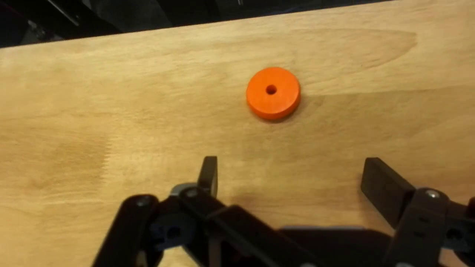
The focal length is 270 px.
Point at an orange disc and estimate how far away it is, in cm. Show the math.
Position in the image: (273, 100)
Edge pixels: (246, 94), (300, 94)
Span in the image = 300 - 246 = 54 px
Real span ≈ 3.7 cm
Depth = focal length · real span / span in the image = 270 · 3.7 / 54 = 18.5 cm
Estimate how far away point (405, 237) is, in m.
0.082
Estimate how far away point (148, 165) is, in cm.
20.1
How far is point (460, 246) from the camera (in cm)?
11.3
